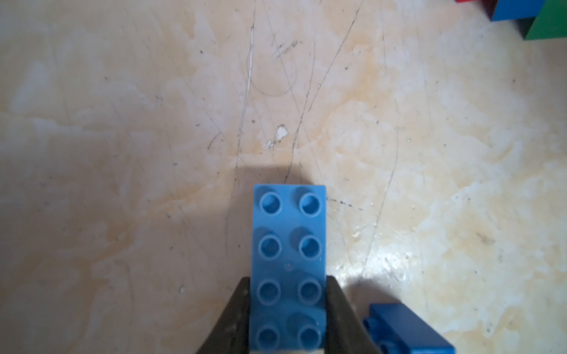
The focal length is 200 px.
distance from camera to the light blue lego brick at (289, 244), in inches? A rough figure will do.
Approximately 3 in.
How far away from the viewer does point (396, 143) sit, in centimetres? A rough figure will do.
Approximately 11 cm.
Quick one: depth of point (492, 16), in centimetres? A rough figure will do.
Approximately 12 cm.
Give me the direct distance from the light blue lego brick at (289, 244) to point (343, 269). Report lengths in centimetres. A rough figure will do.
Approximately 4 cm.
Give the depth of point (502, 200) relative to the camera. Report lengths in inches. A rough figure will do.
Approximately 5 in.
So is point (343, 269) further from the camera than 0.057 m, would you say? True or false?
True.
